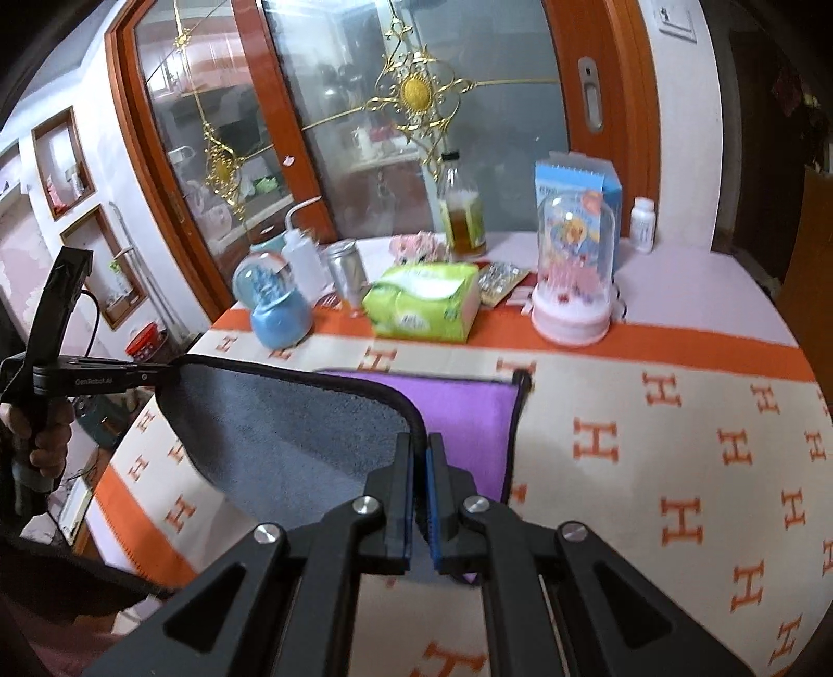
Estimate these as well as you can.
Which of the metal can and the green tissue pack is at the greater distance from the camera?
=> metal can
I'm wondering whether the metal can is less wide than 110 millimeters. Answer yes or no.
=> yes
